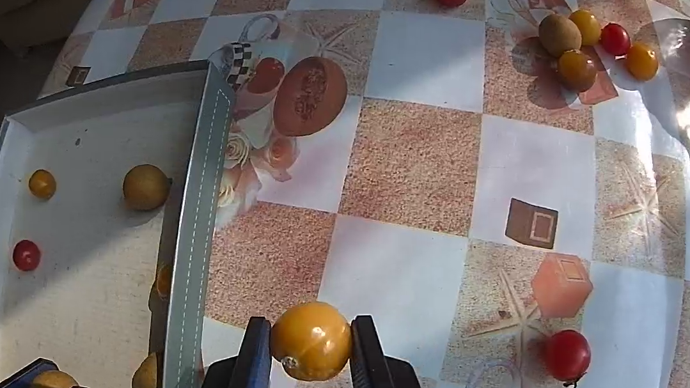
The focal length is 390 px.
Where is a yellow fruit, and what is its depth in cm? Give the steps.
Location: (312, 341)
Edge pixels: (310, 302), (310, 380)
Span in the image = 380 - 302 = 78 px
Actual span: about 2.4 cm
Depth = focal length * actual span / span in the image = 390 * 2.4 / 78 = 12.0 cm
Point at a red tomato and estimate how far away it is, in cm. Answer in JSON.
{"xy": [614, 40], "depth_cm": 15.5}
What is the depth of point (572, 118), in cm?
16.8
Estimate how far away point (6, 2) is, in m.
0.85
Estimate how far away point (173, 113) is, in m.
0.23
